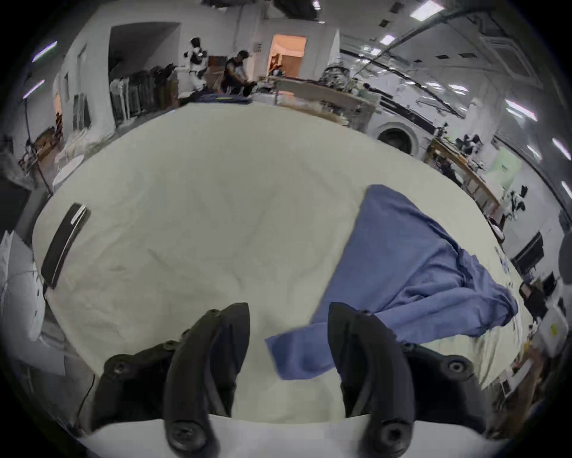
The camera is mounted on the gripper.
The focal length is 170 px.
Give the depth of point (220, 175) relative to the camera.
About 28.9cm
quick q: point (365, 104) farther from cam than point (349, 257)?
Yes
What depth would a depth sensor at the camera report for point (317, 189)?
About 31.9cm
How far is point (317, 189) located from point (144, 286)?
About 32.2cm
